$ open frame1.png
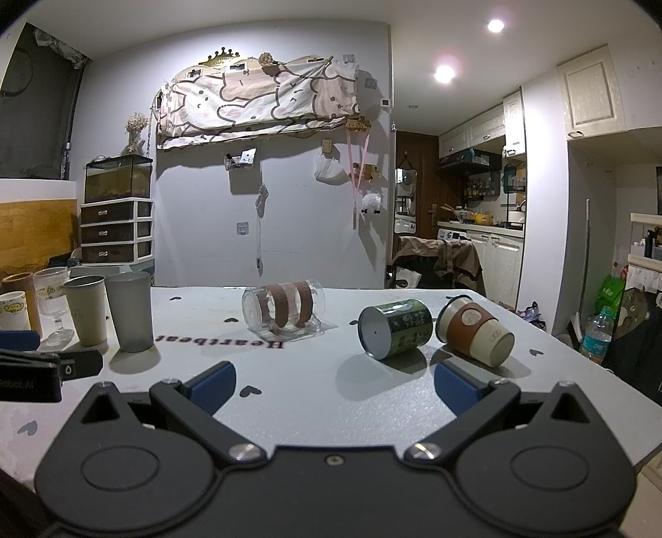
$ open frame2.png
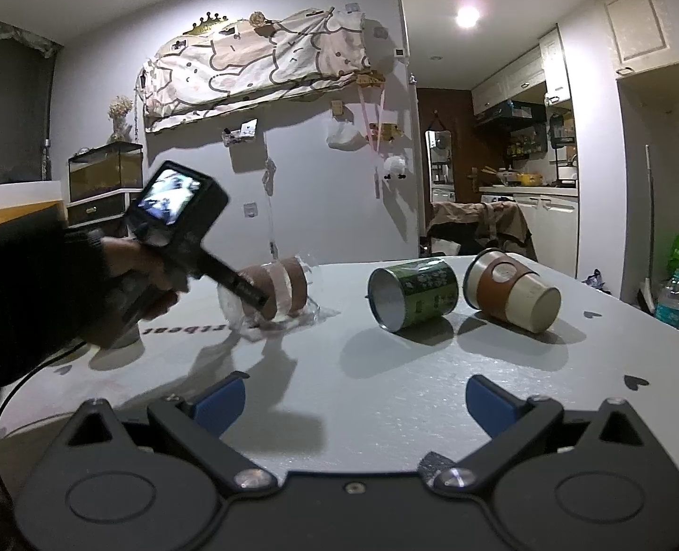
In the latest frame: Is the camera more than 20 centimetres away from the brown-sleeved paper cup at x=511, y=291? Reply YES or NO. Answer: YES.
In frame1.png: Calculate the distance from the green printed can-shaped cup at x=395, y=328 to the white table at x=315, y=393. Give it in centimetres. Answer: 13.2
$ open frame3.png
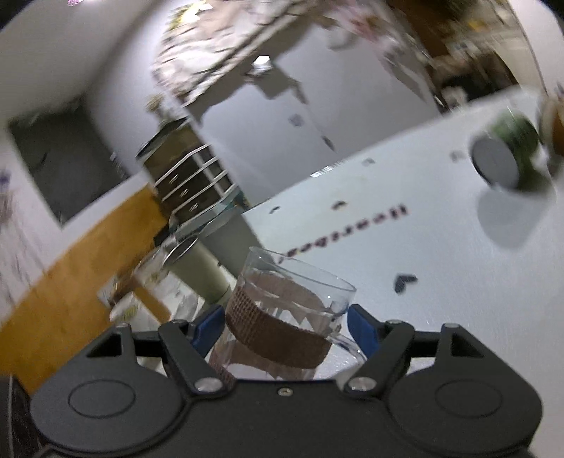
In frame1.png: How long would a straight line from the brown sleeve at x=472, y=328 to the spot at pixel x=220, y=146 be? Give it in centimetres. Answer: 129.0
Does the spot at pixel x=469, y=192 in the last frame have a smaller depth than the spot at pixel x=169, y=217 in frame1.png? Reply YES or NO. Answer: YES.
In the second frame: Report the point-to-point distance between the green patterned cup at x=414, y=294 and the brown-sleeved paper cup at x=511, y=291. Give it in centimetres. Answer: 10.5
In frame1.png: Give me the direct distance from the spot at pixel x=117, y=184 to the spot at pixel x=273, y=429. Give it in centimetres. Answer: 133.3
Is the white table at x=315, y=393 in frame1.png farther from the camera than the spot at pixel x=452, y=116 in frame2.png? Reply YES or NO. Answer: NO.
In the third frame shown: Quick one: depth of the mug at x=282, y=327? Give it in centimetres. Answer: 10.8
